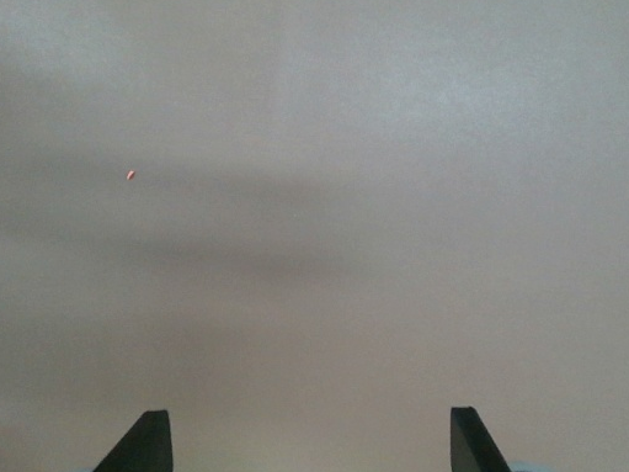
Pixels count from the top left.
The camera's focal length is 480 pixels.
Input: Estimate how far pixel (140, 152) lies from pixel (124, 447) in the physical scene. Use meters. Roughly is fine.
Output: ~0.54 m.
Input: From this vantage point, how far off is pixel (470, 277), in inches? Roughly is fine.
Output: ~24 in.
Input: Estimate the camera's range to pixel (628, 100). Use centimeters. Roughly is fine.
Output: ~54 cm.
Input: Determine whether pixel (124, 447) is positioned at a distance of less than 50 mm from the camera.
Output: Nope.
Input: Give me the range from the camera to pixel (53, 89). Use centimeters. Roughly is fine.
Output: ~61 cm.
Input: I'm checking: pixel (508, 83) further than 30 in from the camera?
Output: Nope.
